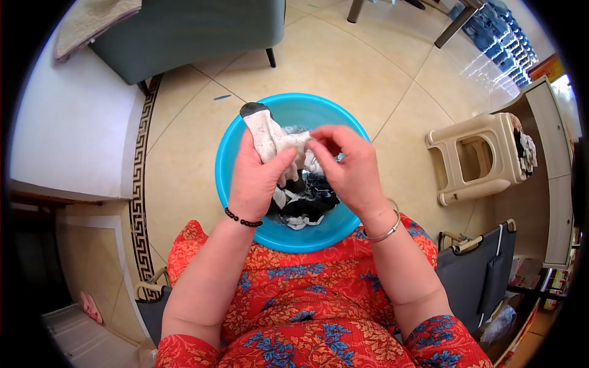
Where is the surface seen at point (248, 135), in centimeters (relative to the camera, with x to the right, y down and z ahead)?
(-6.7, -6.6, 24.3)

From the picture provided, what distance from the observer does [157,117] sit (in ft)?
2.381

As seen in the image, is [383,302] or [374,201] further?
[383,302]

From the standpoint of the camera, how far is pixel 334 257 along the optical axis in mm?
391

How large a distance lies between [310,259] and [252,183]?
0.844ft

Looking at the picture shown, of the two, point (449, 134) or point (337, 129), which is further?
point (449, 134)

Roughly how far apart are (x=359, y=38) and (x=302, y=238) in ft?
3.865

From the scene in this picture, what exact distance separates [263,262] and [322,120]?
338 mm

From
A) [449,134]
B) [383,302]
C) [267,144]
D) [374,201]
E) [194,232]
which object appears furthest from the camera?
[449,134]

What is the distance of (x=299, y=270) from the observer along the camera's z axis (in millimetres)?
412

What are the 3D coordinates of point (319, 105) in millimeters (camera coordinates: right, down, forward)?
(48, -184, 411)

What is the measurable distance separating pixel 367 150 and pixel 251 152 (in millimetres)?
145

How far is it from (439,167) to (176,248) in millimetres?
1067

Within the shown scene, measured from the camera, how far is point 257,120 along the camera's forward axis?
246mm

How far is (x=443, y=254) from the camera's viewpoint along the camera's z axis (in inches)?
18.50

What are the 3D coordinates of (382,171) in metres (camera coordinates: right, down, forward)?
(0.364, -0.058, 0.759)

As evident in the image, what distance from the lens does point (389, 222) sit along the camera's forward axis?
0.730 ft

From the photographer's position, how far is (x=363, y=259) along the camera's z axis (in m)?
0.357

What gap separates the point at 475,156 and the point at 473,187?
0.381 m

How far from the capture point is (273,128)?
0.255 metres

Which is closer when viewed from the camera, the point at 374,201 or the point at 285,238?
the point at 374,201

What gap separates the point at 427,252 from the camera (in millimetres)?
275

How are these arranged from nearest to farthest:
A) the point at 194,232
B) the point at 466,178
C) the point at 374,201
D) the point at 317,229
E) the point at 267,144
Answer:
1. the point at 374,201
2. the point at 267,144
3. the point at 194,232
4. the point at 317,229
5. the point at 466,178
